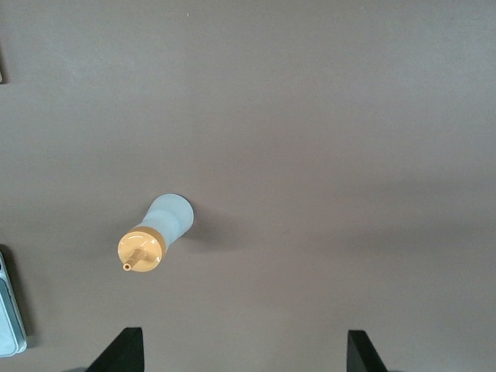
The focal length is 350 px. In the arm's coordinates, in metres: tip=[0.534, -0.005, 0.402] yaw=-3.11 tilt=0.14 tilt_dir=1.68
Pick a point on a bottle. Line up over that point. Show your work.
Bottle: at (170, 217)
Where the gripper would land: (258, 185)
Offset right in the image ≈ -0.123 m
Offset up in the image ≈ -0.031 m
Image right, in the arm's axes = (cos(yaw), sin(yaw)) = (cos(-3.11), sin(-3.11)) = (-1.000, -0.032)
Image up, in the arm's axes = (-sin(yaw), cos(yaw)) = (0.032, -1.000)
Move = offset right × image right + offset up × image up = -0.123 × (-1.000, -0.032) + (-0.031) × (0.032, -1.000) = (0.122, 0.035) m
Goal = tip + move = (0.534, -0.005) + (0.122, 0.035) = (0.656, 0.030) m
Distance to move = √(0.122² + 0.035²) = 0.127 m
Lined up before the move (within 0.02 m)? 0.127 ≥ 0.02, so no
